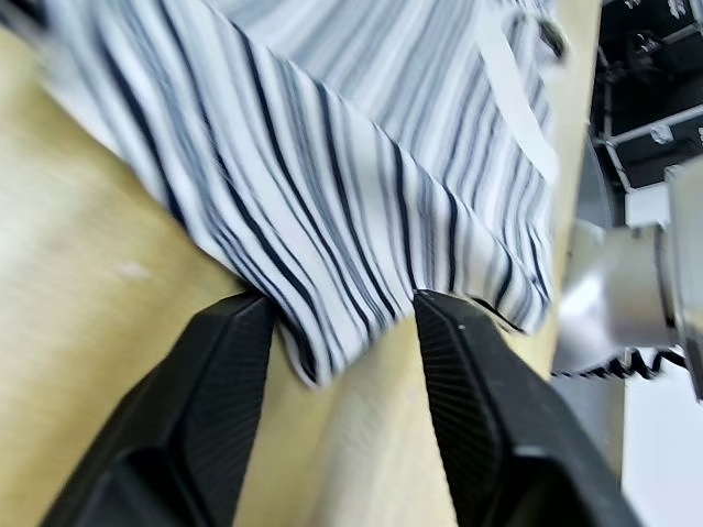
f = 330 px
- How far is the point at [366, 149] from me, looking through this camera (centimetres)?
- 10.7 cm.
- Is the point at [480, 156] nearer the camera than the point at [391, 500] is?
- No.
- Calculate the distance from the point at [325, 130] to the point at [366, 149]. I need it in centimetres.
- 1.5 cm.
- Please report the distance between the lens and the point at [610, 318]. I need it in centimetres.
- 21.4 cm.
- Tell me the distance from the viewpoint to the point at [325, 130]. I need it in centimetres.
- 10.1 cm.
